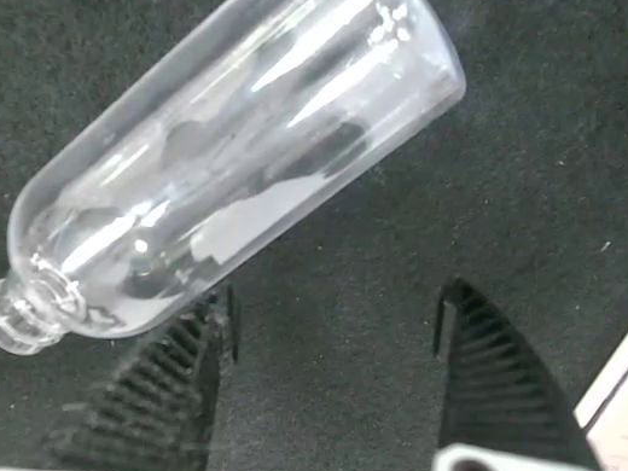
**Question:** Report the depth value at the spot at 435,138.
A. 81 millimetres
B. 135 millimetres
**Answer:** B

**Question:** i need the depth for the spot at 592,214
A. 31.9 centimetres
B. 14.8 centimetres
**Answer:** B

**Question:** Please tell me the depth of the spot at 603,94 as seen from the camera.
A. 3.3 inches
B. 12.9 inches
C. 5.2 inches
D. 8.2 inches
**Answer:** C

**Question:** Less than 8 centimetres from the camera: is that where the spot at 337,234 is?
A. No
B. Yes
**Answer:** A

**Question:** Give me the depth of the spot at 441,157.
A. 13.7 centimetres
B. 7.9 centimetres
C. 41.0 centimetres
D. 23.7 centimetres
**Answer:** A

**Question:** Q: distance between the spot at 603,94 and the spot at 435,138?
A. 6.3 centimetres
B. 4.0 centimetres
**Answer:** B

